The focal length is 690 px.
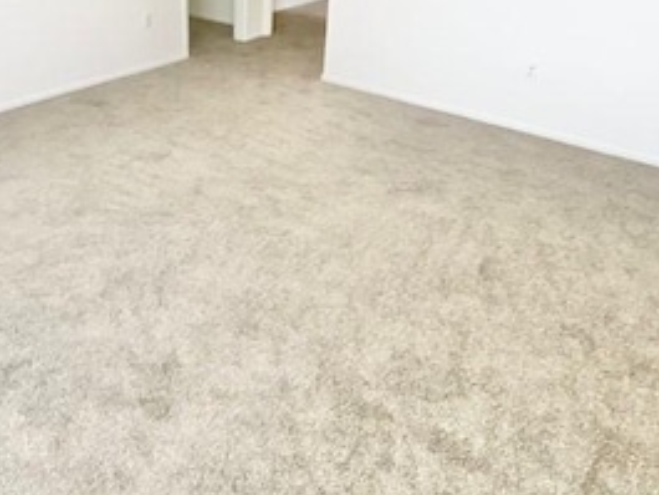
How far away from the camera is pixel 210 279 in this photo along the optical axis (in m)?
3.00

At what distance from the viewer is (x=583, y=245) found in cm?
352

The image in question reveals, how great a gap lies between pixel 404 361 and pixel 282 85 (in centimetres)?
314

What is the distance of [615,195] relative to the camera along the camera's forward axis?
4.02 meters

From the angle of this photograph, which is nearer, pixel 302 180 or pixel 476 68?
pixel 302 180

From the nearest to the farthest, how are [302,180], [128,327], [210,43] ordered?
[128,327] < [302,180] < [210,43]

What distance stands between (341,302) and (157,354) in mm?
798

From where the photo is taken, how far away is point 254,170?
13.0ft

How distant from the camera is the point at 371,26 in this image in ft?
16.4

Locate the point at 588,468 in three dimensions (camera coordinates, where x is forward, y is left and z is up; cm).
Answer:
(234, -78, -66)

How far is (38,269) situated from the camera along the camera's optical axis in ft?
9.73

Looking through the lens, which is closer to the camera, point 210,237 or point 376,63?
point 210,237

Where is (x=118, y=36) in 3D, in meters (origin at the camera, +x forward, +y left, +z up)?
(5.01, 1.66, 1.66)

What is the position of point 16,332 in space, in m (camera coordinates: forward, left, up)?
(2.61, 1.22, -0.31)

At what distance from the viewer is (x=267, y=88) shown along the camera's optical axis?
5180 mm

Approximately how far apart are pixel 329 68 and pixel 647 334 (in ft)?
10.7

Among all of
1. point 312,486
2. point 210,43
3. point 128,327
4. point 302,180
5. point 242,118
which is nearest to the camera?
point 312,486

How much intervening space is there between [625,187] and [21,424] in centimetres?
340

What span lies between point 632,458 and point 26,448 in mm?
1909

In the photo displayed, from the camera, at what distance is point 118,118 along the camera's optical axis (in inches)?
177

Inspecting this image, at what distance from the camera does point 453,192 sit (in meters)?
3.89

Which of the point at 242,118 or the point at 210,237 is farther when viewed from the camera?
the point at 242,118

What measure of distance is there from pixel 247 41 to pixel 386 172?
2.86m
